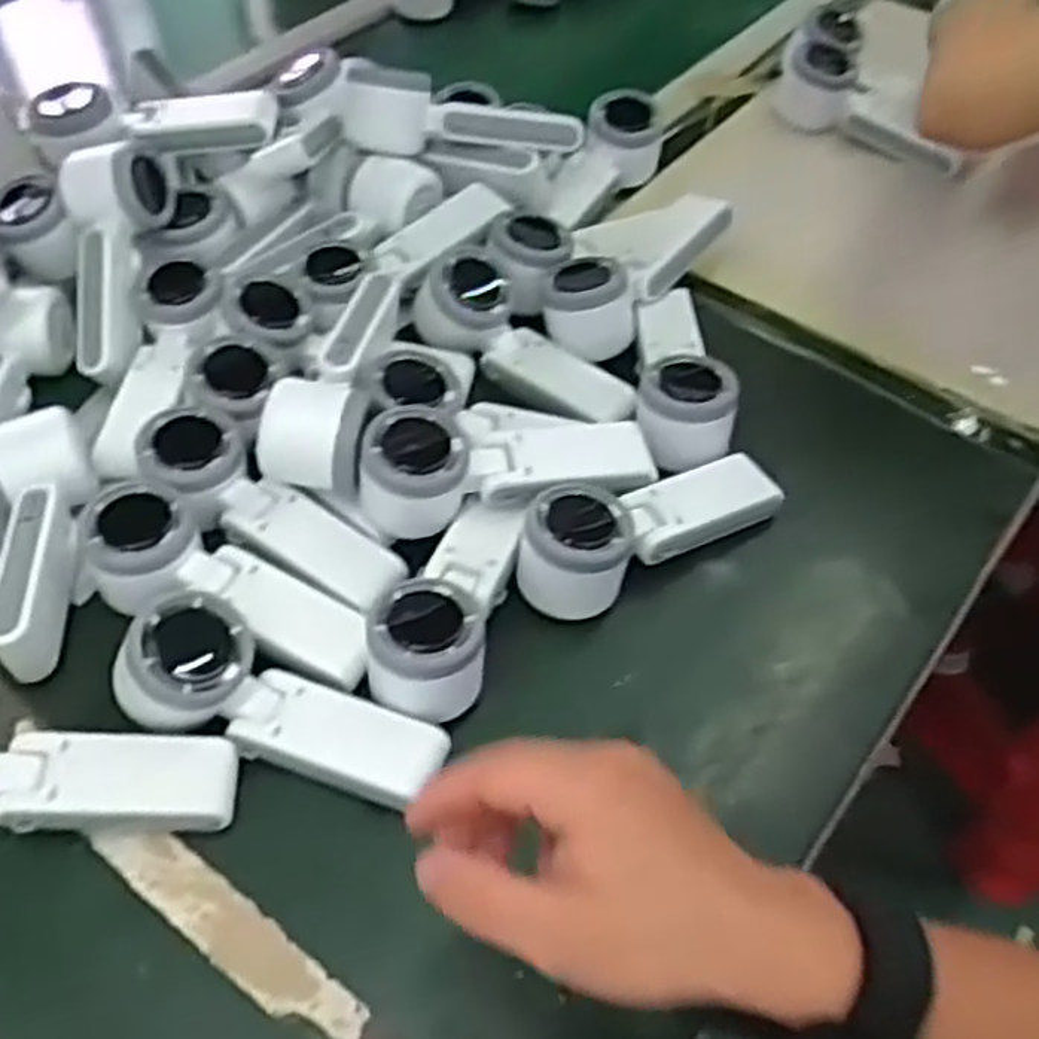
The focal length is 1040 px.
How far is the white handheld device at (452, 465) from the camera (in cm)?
58.0
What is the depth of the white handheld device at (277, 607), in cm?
54.1
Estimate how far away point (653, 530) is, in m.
0.557
